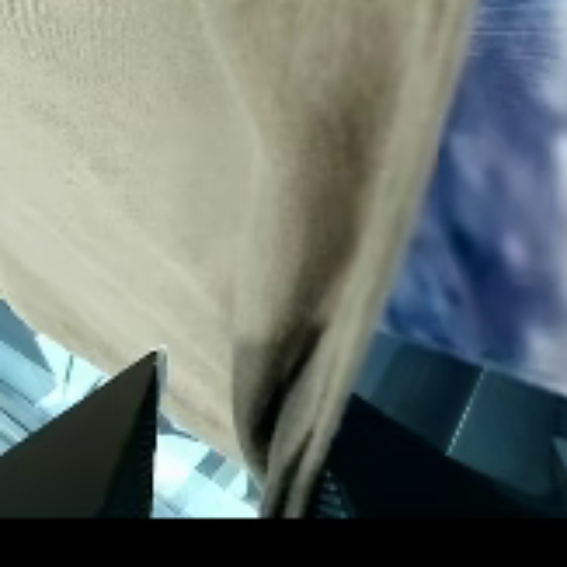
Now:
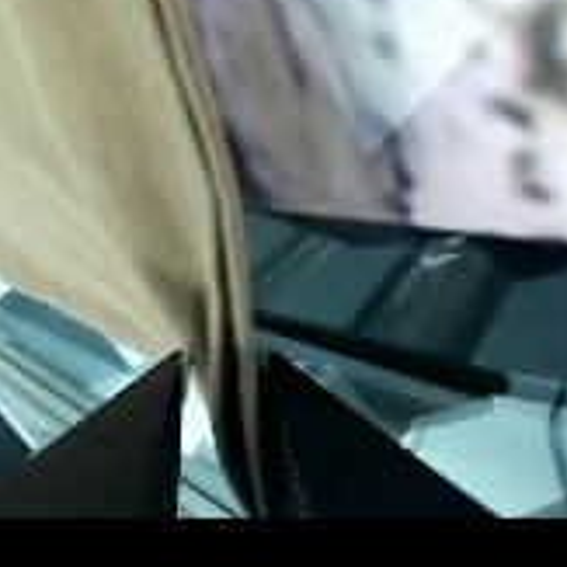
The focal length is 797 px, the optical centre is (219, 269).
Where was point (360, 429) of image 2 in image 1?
on the gripper
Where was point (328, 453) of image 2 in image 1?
on the gripper
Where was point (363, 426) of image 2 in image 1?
on the gripper
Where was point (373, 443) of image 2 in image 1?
on the gripper
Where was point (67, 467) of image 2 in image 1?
on the gripper
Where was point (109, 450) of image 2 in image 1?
on the gripper
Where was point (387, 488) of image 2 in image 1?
on the gripper
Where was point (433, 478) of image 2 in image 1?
on the gripper
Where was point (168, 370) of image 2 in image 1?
on the gripper
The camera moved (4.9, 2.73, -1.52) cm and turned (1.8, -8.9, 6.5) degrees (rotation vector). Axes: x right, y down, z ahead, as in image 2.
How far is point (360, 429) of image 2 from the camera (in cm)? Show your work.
Same point in image 1: it moves with the camera, so can't triangulate
Depth by eye ~ 15.2 cm
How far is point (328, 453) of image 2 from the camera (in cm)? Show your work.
Same point in image 1: it moves with the camera, so can't triangulate
Depth by eye ~ 14.3 cm
